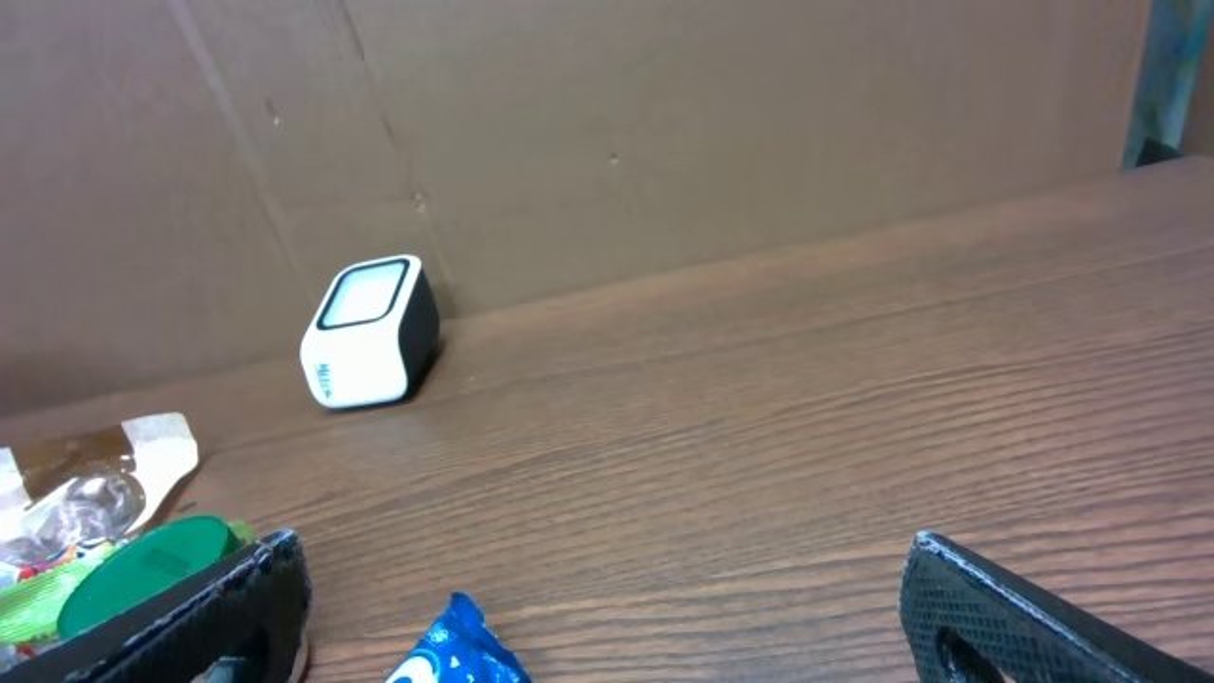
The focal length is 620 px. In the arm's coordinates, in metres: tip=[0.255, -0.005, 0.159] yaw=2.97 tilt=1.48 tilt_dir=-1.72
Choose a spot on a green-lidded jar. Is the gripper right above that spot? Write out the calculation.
Green-lidded jar: at (179, 549)
Going straight down, the gripper lands: below the picture
Offset right in the picture ≈ -0.214 m
Offset up in the picture ≈ 0.121 m
Picture right, in the arm's axes = (cos(yaw), sin(yaw)) = (cos(2.97), sin(2.97)) = (-0.985, 0.171)
Picture up, in the arm's axes = (-sin(yaw), cos(yaw)) = (-0.171, -0.985)
Move = offset right × picture right + offset up × picture up = -0.214 × (-0.985, 0.171) + 0.121 × (-0.171, -0.985) = (0.190, -0.156) m
Target = tip + move = (0.255, -0.005) + (0.190, -0.156) = (0.445, -0.161) m
Length of the move = √(0.190² + (-0.156)²) = 0.246 m
Lined up (within 0.02 m)? 0.246 ≥ 0.02, so no
